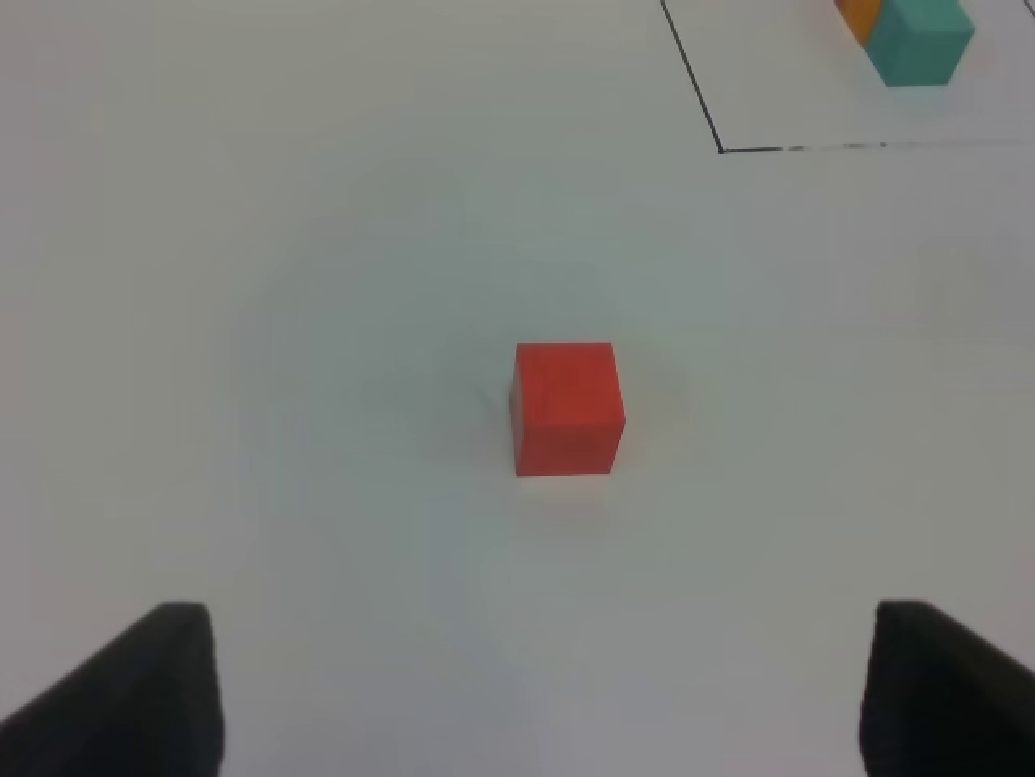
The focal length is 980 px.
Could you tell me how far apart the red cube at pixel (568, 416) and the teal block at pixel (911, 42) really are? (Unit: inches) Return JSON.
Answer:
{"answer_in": 13.1}
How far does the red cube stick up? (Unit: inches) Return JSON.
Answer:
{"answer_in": 1.5}
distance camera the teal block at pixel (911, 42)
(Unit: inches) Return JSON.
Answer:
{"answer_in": 21.6}
